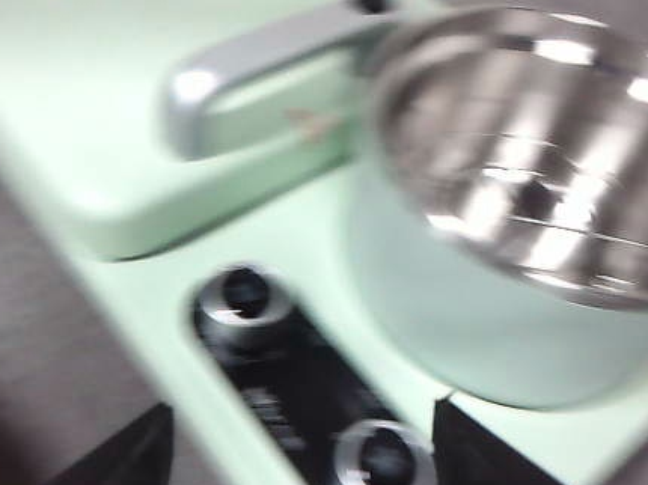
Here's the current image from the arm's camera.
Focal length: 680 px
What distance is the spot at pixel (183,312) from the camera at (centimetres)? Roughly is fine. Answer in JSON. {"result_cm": 29}
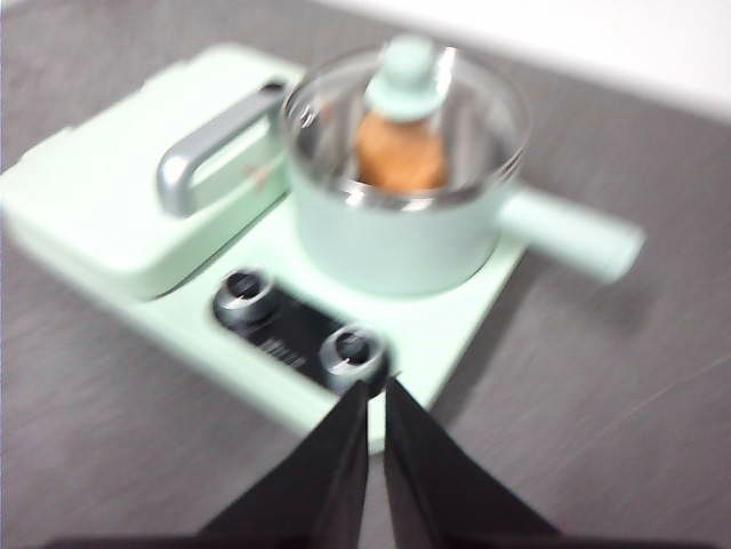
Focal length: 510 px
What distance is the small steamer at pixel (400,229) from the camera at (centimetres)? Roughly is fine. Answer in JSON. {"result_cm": 30}
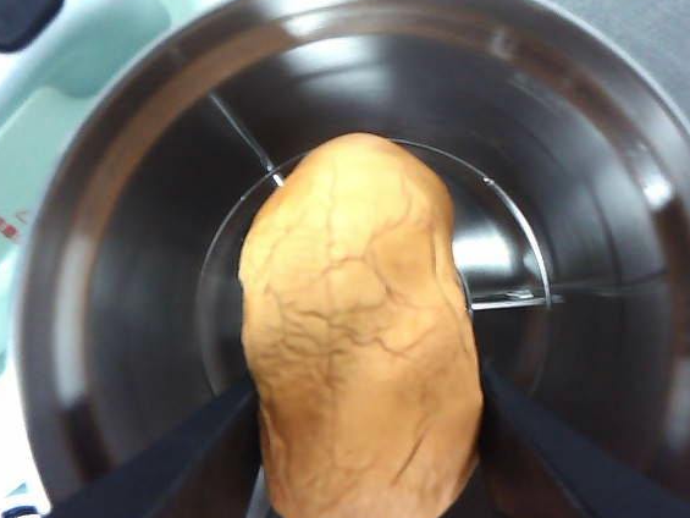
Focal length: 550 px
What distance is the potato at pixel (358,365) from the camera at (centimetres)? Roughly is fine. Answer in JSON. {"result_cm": 10}
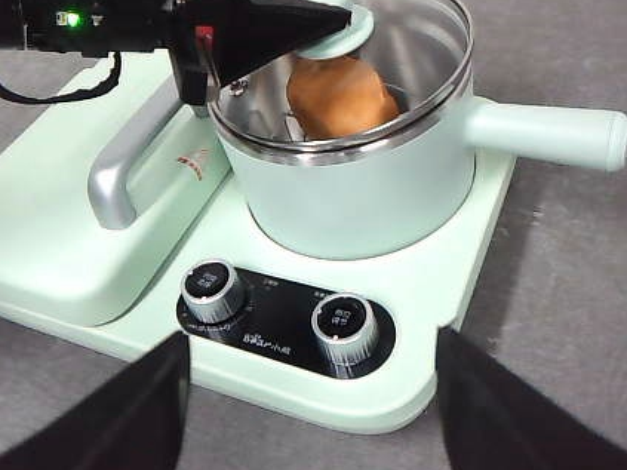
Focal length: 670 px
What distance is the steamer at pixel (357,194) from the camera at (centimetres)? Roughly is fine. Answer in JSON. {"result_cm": 36}
